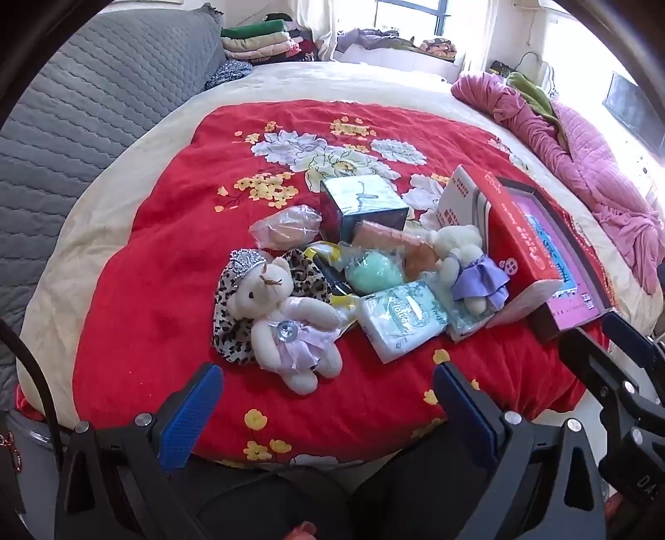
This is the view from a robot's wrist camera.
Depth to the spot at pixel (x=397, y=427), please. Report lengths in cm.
19.5 centimetres
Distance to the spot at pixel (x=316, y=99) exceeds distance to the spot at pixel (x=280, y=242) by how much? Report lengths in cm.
37.2 centimetres
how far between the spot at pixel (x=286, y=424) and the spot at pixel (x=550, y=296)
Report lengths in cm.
29.6 centimetres
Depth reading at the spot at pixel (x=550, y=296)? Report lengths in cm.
20.4 centimetres
